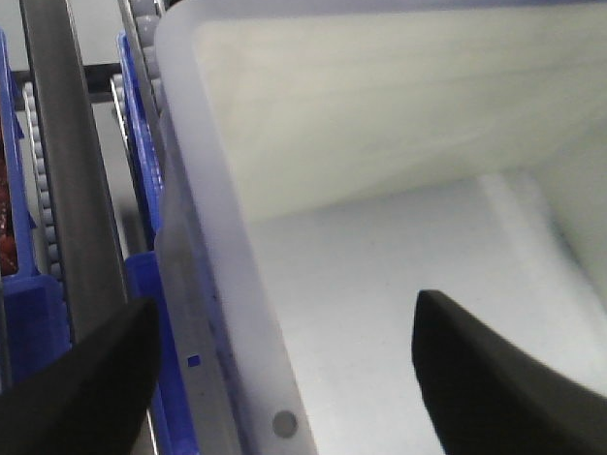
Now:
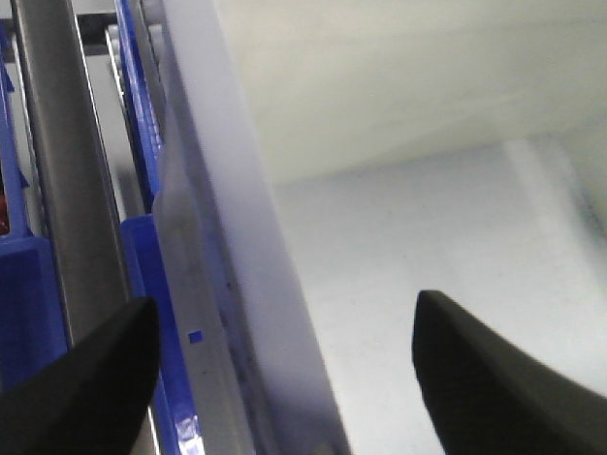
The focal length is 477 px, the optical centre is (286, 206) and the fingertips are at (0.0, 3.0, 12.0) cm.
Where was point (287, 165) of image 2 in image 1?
[271, 202]
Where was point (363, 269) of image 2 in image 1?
[348, 296]
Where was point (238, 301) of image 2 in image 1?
[222, 310]
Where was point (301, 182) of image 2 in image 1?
[285, 217]
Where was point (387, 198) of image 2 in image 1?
[369, 230]
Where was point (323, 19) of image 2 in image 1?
[294, 80]
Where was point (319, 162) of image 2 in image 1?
[301, 198]
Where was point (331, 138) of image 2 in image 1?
[310, 177]
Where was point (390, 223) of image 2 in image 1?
[373, 253]
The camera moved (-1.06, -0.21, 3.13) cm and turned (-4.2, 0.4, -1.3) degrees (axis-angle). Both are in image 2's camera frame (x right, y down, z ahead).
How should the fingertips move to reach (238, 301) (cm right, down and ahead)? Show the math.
Match in image 1: (222, 310)
Lens distortion: small
Corrected for the turn = (222, 310) rotated by (4.2, -0.4, 1.3) degrees = (218, 272)
Parallax in y = 272 − 301 = -29 px
Pixels from centre = 272 − 206 = 66 px
Depth = (focal length × move down − pixels from centre × move ahead) ÷ parallax = (477 × (-0.21) − 66 × 3.13) ÷ (-29) = (-100.17 − 206.58) ÷ (-29) = -306.75 ÷ (-29) = 10.6 cm
Right of the camera = (x − centre x) × depth ÷ focal length = (238 − 286) × 10.6 ÷ 477 = -1.1 cm
Down from the camera = (y − centre y) × depth ÷ focal length = (301 − 206) × 10.6 ÷ 477 = 2.1 cm
From the fingertips = (right, down, depth) − fingertips = (-1.1, 2.1, 10.6) − (0.0, 3.0, 12.0) = (-1.1, -0.9, -1.4) cm
If I closed now, would that point be between the fingertips? maybe
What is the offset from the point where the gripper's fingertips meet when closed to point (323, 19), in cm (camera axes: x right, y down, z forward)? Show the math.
Match in image 1: (294, 80)
Lens distortion: small
Corrected for the turn = (294, 80) rotated by (4.2, -0.4, 1.3) degrees = (294, 42)
Parallax in x = 294 − 323 = -29 px
Pixels from centre = 294 − 286 = 8 px
Depth = (focal length × move right − pixels from centre × move ahead) ÷ parallax = (477 × (-1.06) − 8 × 3.13) ÷ (-29) = (-505.62 − 25.04) ÷ (-29) = -530.66 ÷ (-29) = 18.3 cm
Right of the camera = (x − centre x) × depth ÷ focal length = (323 − 286) × 18.3 ÷ 477 = 1.4 cm
Down from the camera = (y − centre y) × depth ÷ focal length = (19 − 206) × 18.3 ÷ 477 = -7.2 cm
From the fingertips = (right, down, depth) − fingertips = (1.4, -7.2, 18.3) − (0.0, 3.0, 12.0) = (1.4, -10.2, 6.3) cm
If I closed now, would that point be between the fingertips? no
